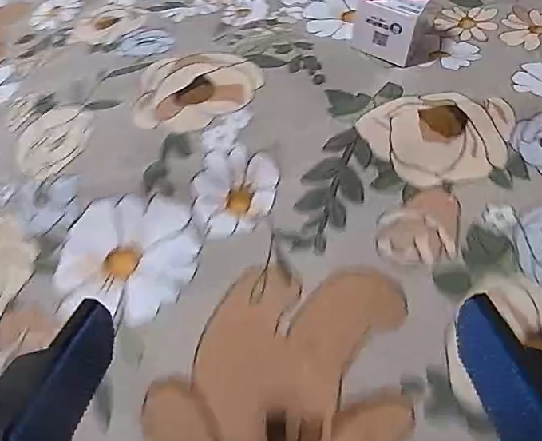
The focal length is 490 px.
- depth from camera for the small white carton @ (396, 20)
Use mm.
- Maybe 301 millimetres.
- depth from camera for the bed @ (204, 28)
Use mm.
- Maybe 378 millimetres.
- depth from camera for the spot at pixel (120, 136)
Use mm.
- Maybe 299 millimetres.
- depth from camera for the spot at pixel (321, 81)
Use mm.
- Maybe 309 millimetres.
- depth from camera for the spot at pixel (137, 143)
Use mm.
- Maybe 292 millimetres.
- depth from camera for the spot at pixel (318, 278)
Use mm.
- Maybe 215 millimetres.
